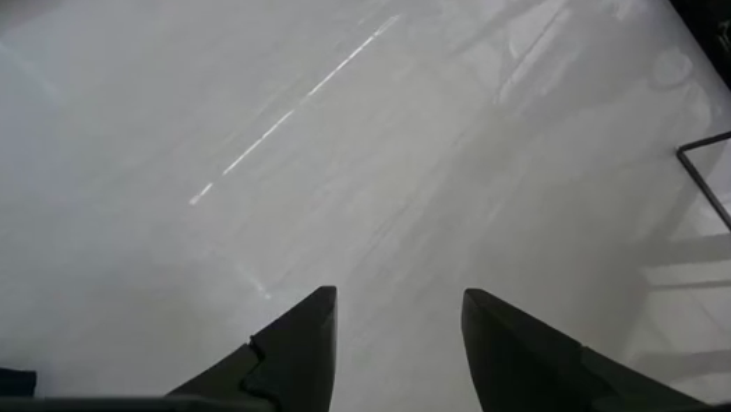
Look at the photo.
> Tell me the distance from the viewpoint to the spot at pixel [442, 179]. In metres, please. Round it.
The spot at pixel [442, 179] sits about 0.33 meters away.
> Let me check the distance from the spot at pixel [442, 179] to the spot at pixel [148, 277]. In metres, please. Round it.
Estimated: 0.21 meters.
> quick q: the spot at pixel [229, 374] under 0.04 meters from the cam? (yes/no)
No
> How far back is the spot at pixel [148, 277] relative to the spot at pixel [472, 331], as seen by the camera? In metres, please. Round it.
Around 0.14 meters deeper.
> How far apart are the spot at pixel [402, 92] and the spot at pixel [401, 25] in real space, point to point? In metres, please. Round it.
0.05 meters
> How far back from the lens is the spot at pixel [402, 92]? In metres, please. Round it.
I'd estimate 0.33 meters.
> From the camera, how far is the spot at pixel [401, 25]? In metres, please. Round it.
0.35 meters from the camera.
